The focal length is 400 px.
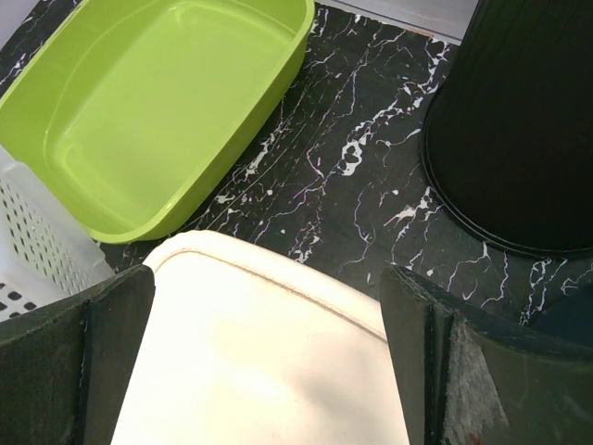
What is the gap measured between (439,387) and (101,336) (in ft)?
0.28

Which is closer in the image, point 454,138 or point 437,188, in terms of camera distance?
point 454,138

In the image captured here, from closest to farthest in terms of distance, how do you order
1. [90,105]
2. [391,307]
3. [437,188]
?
[391,307]
[437,188]
[90,105]

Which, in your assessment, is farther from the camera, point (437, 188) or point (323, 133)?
point (323, 133)

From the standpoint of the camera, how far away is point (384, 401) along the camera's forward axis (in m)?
0.19

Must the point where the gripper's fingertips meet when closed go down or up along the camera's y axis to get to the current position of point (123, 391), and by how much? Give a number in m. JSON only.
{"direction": "down", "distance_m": 0.032}

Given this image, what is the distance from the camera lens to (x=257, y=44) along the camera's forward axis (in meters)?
0.50

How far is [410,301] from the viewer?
11.6 centimetres

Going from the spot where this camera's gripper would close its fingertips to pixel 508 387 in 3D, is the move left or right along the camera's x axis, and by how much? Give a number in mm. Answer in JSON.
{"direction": "right", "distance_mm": 47}

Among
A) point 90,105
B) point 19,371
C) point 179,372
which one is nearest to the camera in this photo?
point 19,371

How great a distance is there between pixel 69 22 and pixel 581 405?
0.58 m

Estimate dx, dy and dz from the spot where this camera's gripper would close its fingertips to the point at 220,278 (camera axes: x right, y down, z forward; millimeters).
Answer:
(-31, 13, 77)

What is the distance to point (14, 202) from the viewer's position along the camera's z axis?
0.850ft

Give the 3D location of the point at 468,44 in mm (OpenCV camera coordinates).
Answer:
(126, -131, 296)

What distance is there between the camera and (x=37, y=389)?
0.07 m

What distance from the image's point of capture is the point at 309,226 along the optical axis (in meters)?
0.43

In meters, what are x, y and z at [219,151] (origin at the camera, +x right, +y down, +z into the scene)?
(-0.075, -0.069, 0.389)

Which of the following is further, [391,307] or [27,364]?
[391,307]

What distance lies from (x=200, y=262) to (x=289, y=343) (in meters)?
0.07

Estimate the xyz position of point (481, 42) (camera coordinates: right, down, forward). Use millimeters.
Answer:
(124, -121, 271)

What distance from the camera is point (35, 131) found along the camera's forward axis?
492 millimetres

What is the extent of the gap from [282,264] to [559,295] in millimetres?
291

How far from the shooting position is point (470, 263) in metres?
0.39

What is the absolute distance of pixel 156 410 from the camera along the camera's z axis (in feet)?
0.69

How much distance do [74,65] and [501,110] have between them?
49.3 centimetres

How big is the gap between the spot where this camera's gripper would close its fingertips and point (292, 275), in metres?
0.07

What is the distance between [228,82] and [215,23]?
0.324 feet
